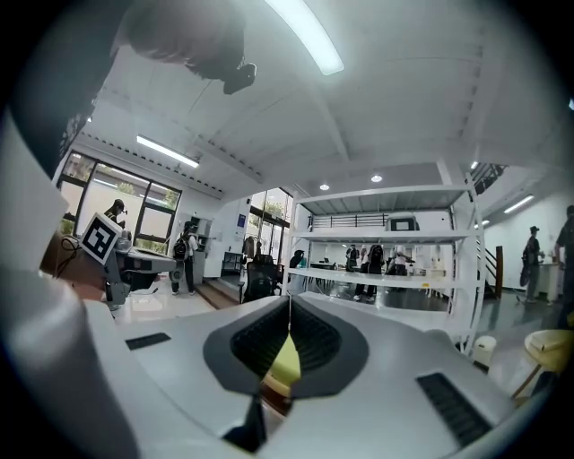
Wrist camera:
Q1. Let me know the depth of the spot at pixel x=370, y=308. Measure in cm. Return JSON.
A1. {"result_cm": 127.4}

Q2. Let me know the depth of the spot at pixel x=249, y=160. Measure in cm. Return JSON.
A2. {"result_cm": 242.5}

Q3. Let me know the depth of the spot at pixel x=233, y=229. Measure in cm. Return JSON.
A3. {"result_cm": 453.7}

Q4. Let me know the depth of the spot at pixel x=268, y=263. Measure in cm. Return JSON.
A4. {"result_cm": 213.9}

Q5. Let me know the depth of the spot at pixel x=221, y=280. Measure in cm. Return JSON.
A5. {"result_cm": 353.5}

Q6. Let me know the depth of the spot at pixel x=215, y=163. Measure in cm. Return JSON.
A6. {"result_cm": 256.3}

